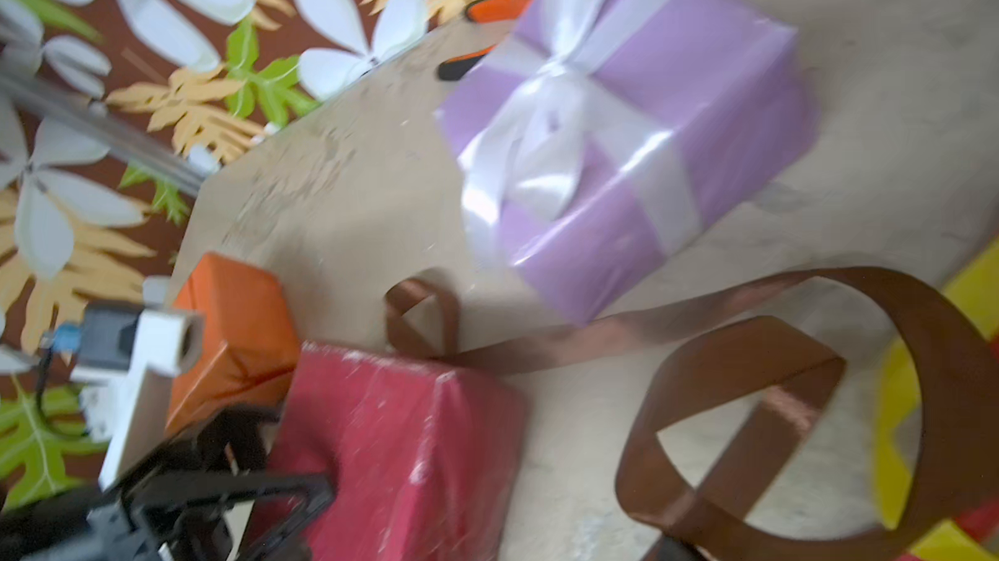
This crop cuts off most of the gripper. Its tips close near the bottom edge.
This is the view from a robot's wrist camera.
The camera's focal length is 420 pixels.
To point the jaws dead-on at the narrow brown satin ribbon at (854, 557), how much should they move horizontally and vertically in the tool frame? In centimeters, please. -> Right by 13.6 centimeters, down by 5.2 centimeters.
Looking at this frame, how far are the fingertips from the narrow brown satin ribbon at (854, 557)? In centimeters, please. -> Approx. 15.1 centimeters.
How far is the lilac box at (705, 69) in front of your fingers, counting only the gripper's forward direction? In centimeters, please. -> Approx. 12.2 centimeters.
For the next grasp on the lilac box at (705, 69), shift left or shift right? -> Right.
